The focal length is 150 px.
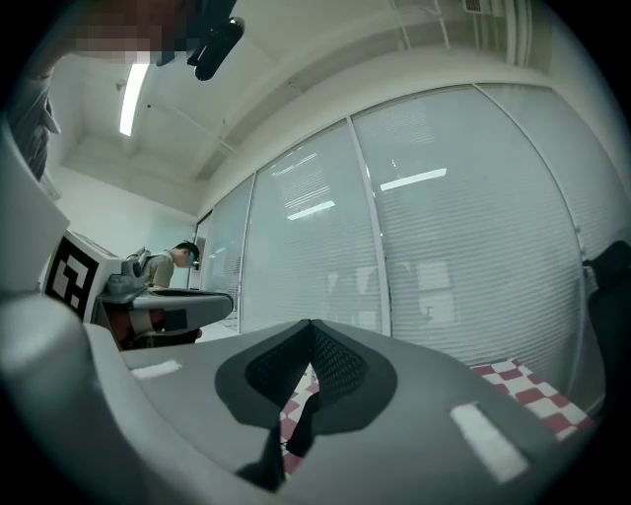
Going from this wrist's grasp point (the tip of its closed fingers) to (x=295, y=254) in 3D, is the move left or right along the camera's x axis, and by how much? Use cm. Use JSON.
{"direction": "left", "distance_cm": 9.4}

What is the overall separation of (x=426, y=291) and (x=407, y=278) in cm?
9.4

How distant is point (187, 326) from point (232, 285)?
51.89 inches

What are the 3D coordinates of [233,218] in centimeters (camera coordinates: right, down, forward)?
(-86.5, -31.9, 151.8)

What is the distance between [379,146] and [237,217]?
1424 millimetres

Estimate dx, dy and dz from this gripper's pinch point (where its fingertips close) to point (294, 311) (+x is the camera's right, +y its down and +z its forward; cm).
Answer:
(-9.4, 31.8, 71.8)

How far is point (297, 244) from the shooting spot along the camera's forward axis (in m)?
0.92

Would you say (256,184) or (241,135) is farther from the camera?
(241,135)

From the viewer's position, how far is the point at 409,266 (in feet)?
1.85

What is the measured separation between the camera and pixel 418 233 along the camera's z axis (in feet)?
1.85

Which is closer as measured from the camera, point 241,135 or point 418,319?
point 418,319

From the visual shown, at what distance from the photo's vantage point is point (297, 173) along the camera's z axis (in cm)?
108.4

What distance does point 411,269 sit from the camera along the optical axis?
55.6cm

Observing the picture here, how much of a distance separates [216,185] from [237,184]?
3.195ft

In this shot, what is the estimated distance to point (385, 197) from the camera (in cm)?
67.9

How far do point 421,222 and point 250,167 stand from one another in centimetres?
180.2

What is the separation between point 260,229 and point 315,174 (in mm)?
604

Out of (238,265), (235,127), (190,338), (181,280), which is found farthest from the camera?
(181,280)

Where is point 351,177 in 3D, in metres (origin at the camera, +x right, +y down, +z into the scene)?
(0.232, -0.411, 0.808)

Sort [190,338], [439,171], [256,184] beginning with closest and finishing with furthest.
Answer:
[190,338], [439,171], [256,184]

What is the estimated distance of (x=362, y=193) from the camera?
2.460ft

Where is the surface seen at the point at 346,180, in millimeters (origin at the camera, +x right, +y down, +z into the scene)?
(205, -391, 821)

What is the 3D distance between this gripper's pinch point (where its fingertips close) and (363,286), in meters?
0.61

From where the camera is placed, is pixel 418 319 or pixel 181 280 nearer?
pixel 418 319

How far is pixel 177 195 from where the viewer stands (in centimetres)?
222.7

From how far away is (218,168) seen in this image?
2530 millimetres

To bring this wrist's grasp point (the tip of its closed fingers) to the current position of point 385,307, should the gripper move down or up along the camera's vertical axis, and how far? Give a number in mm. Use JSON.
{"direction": "down", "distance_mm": 196}
